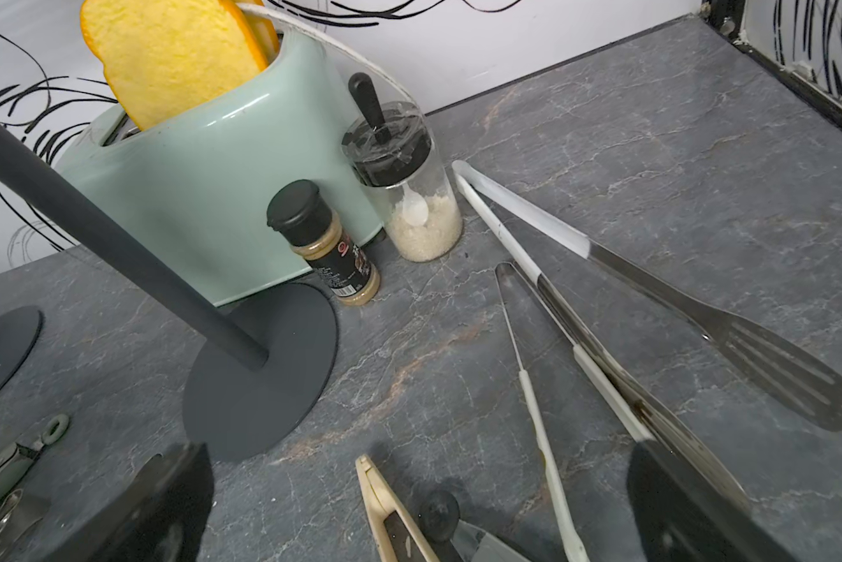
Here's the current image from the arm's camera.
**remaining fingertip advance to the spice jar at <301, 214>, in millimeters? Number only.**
192

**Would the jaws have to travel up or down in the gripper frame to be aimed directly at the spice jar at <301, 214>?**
down

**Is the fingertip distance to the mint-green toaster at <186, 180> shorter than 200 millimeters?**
No

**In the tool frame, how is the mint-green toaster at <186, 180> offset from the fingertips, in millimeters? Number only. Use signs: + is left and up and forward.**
166, -24, 218

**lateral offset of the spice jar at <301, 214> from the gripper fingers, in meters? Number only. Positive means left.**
0.080

